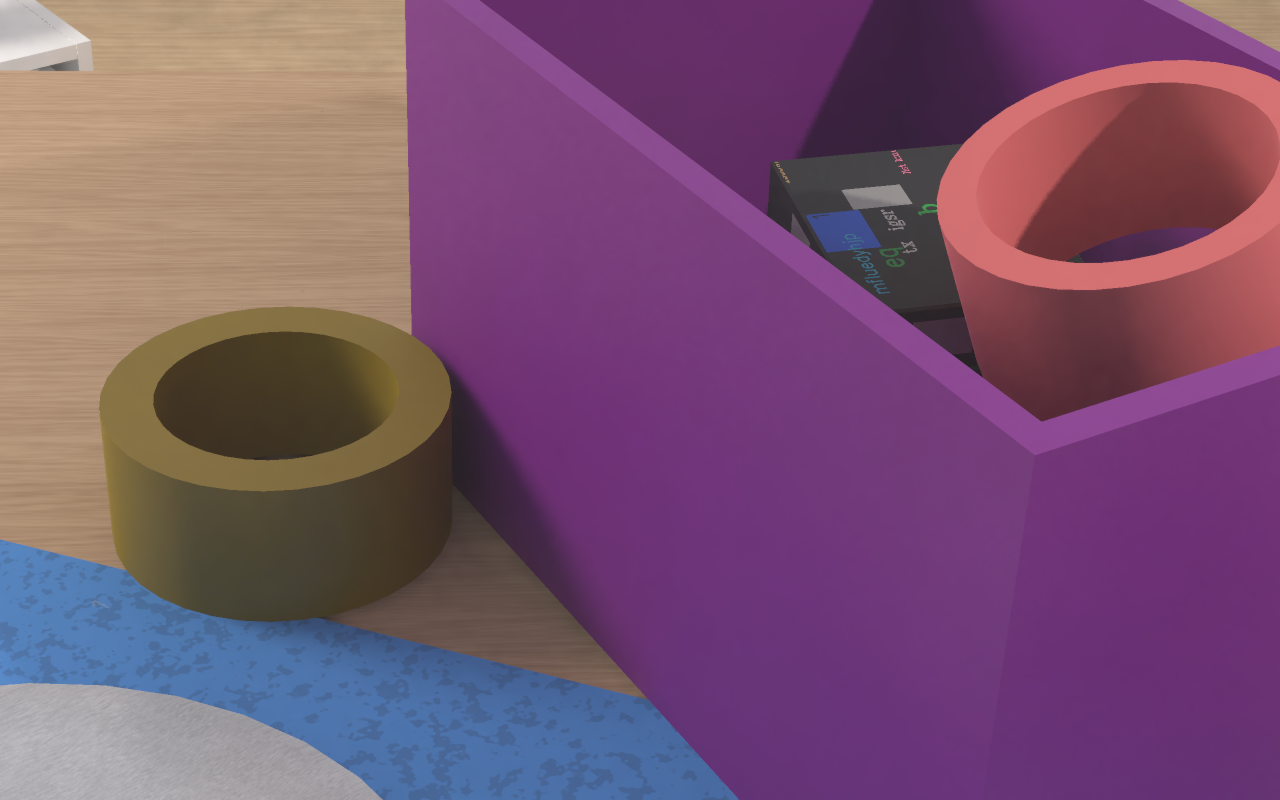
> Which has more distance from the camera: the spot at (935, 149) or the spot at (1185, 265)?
spot at (935, 149)
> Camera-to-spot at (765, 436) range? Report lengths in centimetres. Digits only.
56.6
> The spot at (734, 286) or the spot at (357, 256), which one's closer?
spot at (734, 286)
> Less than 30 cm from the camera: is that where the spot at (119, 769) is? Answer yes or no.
no
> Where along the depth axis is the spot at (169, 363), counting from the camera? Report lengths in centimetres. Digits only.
72.2
